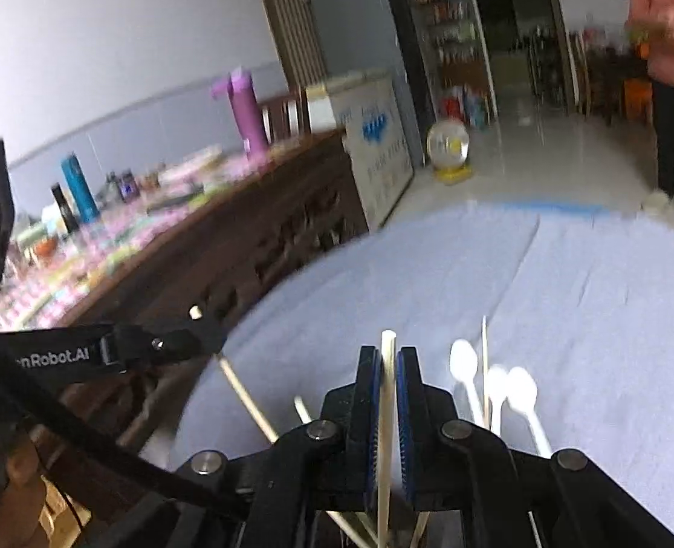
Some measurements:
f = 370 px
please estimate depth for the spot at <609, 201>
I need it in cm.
169.4
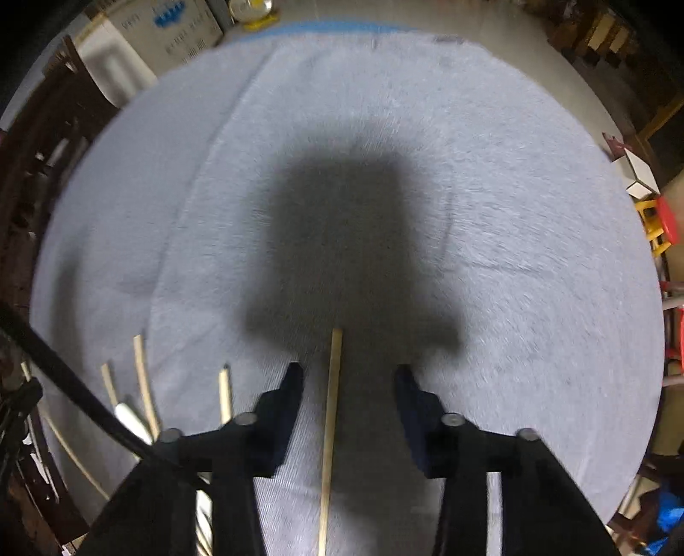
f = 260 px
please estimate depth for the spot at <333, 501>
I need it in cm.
12.7
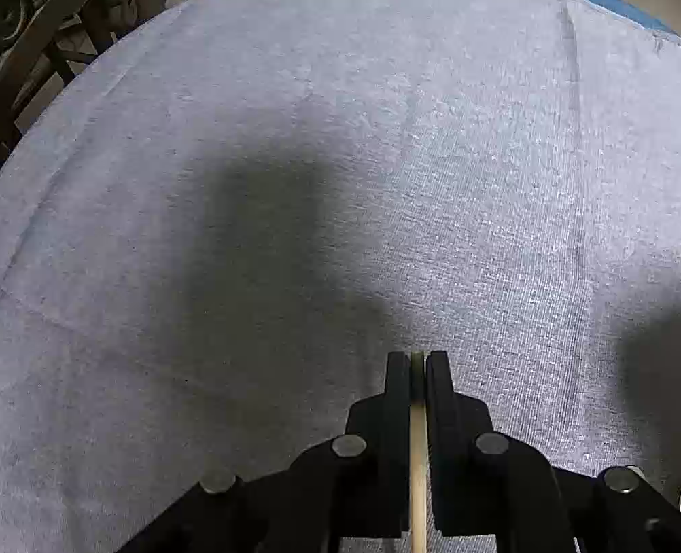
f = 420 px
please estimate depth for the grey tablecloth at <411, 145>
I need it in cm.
23.8
